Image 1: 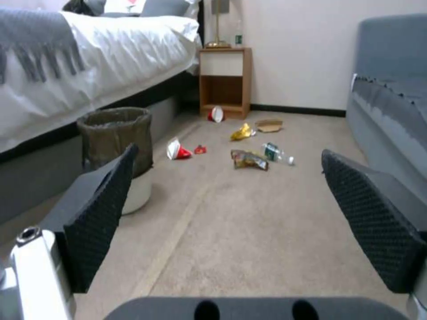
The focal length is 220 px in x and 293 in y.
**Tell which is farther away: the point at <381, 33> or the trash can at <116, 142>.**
the point at <381, 33>

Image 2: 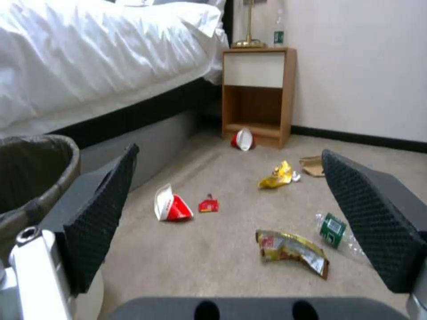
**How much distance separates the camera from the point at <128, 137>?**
roughly 84.0 cm

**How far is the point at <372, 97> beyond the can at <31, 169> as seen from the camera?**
roughly 73.6 cm

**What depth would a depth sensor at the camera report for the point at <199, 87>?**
roughly 120.0 cm

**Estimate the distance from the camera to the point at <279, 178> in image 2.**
roughly 89.1 cm

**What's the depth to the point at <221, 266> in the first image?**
roughly 58.6 cm

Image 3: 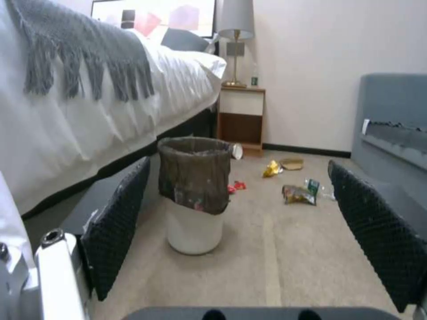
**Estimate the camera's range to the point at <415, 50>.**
roughly 163.4 cm

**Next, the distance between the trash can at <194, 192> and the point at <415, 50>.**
roughly 201.6 cm

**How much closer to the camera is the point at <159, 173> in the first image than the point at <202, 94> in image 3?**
30.7 cm

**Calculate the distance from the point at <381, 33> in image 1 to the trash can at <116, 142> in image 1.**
roughly 165.7 cm

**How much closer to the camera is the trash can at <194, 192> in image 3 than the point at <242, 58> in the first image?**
97.9 cm

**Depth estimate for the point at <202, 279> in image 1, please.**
roughly 55.0 cm

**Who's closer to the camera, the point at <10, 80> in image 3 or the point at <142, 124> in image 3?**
the point at <10, 80> in image 3

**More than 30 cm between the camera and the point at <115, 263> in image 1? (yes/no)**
yes

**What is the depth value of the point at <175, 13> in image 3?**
roughly 181.9 cm

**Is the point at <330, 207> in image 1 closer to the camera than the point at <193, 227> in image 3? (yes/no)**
no

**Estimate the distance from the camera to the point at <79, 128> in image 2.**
roughly 66.3 cm

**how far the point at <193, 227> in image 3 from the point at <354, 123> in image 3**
roughly 176.9 cm

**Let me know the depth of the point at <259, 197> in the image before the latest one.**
roughly 81.8 cm

